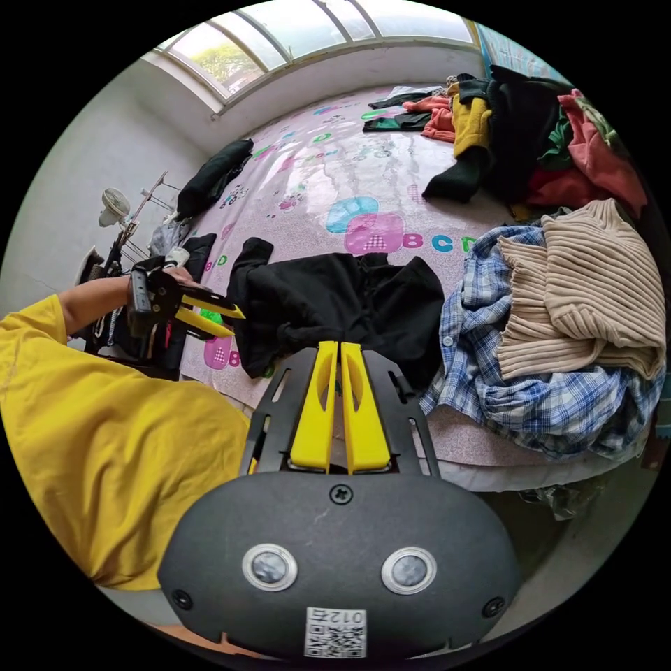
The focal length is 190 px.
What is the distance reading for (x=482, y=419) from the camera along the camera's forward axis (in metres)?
0.233

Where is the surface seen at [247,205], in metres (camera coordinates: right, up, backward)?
(-0.357, 0.540, -0.619)

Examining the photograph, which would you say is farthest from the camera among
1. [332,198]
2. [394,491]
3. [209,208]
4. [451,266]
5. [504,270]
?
[209,208]

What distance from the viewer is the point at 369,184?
42.1cm

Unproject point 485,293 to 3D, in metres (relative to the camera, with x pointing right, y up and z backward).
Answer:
(0.213, 0.068, -0.228)

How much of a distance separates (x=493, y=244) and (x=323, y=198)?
445mm

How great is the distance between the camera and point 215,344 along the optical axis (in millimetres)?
482

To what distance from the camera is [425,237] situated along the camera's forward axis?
34.0cm

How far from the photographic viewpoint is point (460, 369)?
9.71 inches

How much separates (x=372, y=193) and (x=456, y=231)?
0.768ft

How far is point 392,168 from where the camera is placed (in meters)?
0.410

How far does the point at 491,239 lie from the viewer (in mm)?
236

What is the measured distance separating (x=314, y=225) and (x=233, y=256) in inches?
11.54

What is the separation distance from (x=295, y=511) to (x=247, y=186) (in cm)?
107.1

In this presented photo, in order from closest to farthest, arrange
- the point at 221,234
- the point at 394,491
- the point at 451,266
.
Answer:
1. the point at 394,491
2. the point at 451,266
3. the point at 221,234

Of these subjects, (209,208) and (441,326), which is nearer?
(441,326)

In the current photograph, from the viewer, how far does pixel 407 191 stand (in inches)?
14.84

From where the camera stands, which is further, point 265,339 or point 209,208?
point 209,208

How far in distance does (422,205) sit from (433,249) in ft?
0.431

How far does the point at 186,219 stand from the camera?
32.10 inches

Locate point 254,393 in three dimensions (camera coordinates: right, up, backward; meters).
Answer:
(-0.178, -0.112, -0.392)

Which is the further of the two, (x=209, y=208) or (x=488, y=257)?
(x=209, y=208)

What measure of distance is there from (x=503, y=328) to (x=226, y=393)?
1.872ft
